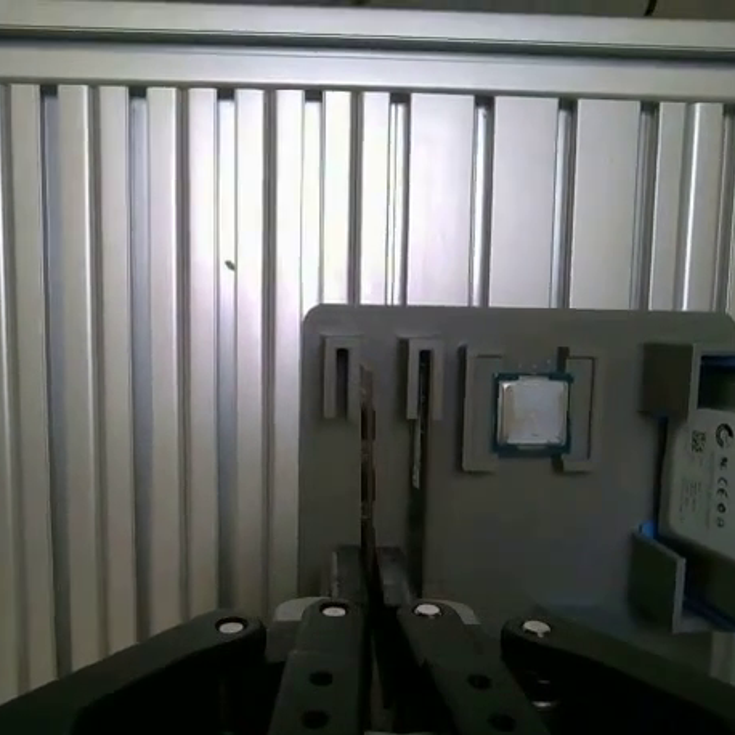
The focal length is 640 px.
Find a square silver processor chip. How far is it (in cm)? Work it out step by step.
Location: (531, 402)
Endpoints: (531, 448), (533, 376)
Apparent size = √((533 - 531)² + (448 - 376)²) = 72 px
Real size ≈ 3.3 cm
Distance = focal length · real size / apparent size = 640 · 3.3 / 72 = 29.3 cm
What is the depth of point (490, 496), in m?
0.30
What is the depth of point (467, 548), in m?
0.30
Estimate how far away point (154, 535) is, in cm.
30.2
